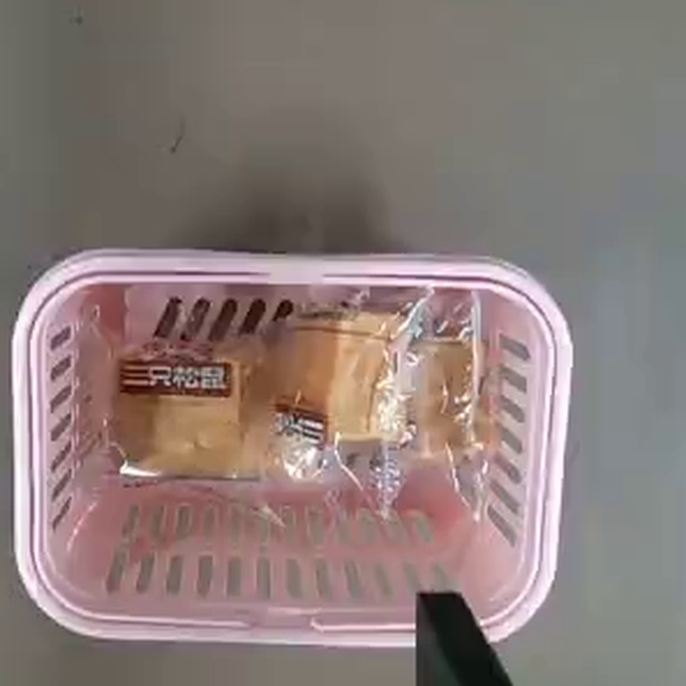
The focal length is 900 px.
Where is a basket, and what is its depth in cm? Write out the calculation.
Pixel: (282, 597)
Endpoints: (14, 441), (561, 457)
Span in the image = √((561 - 14)² + (457 - 441)²) = 547 px
True span ≈ 27.7 cm
Distance from the camera = focal length × true span / span in the image = 900 × 27.7 / 547 = 45.6 cm
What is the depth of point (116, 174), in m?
0.58
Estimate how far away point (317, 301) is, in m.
0.58
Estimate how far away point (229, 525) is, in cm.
56.5
